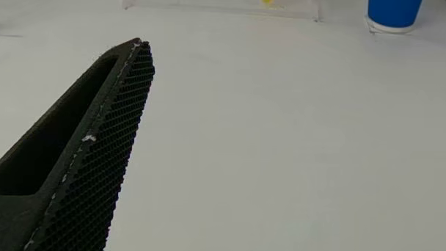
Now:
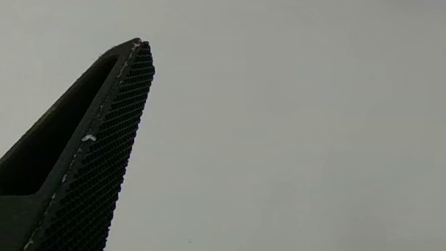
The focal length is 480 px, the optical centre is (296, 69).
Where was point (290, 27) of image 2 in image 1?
[273, 109]
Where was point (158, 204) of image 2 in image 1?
out of view
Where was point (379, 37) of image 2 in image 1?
[357, 111]
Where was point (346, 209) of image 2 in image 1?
out of view
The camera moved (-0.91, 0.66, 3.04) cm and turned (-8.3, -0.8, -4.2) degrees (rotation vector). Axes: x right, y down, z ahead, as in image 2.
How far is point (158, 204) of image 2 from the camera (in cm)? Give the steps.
Same point in image 1: out of view, so can't triangulate
Depth by eye ~ 23.6 cm
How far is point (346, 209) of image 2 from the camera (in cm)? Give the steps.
Same point in image 1: out of view, so can't triangulate
Depth by eye ~ 25.0 cm
